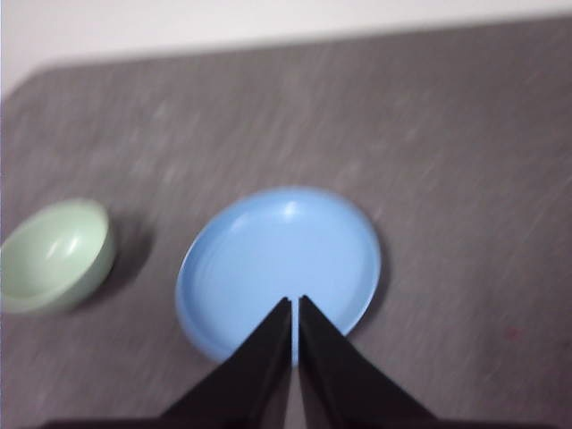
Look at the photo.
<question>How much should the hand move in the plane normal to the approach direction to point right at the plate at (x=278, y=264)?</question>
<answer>16 mm left / 132 mm down</answer>
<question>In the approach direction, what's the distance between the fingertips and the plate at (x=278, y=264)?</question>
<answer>~271 mm</answer>
